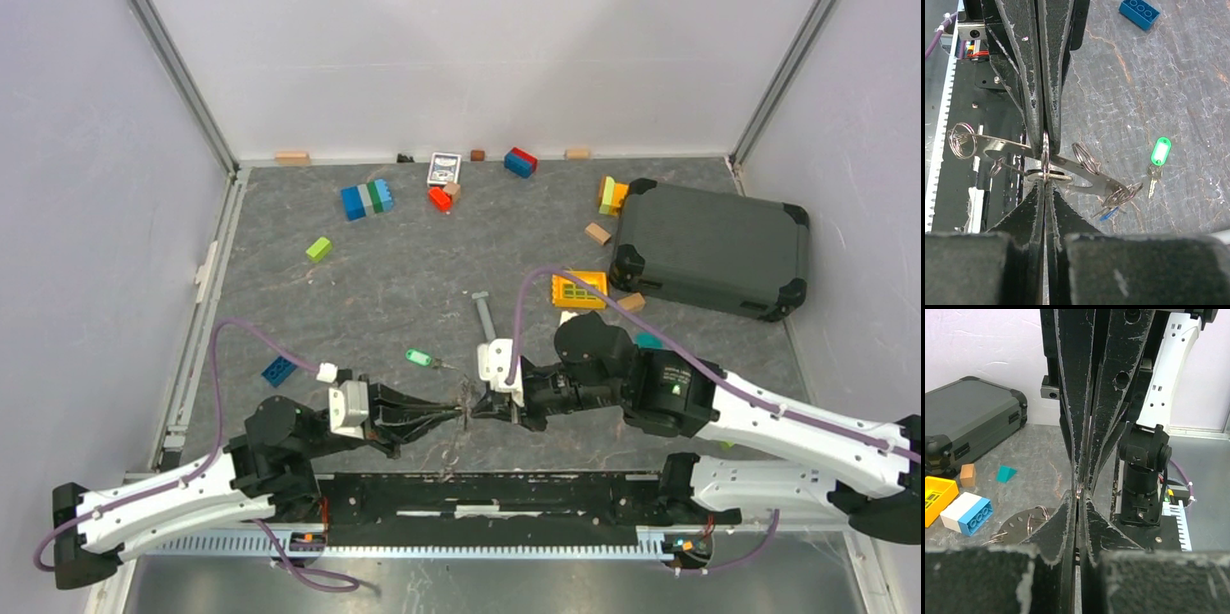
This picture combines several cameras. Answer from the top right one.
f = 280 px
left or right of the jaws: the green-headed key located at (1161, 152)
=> right
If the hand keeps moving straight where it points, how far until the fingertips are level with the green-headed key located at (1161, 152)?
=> roughly 186 millimetres
